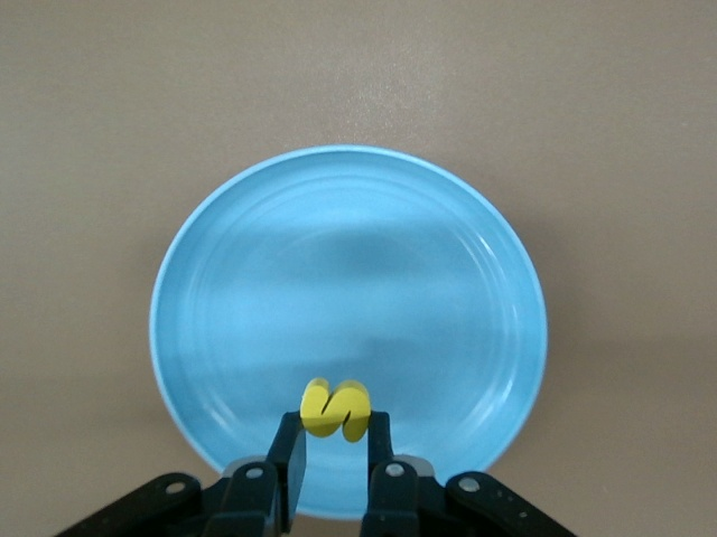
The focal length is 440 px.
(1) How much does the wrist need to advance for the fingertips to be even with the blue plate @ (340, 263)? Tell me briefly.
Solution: The blue plate @ (340, 263): 7cm.
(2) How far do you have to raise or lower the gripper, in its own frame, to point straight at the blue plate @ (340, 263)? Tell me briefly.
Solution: You'd move 6cm up.
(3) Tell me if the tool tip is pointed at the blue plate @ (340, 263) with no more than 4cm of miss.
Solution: Nope
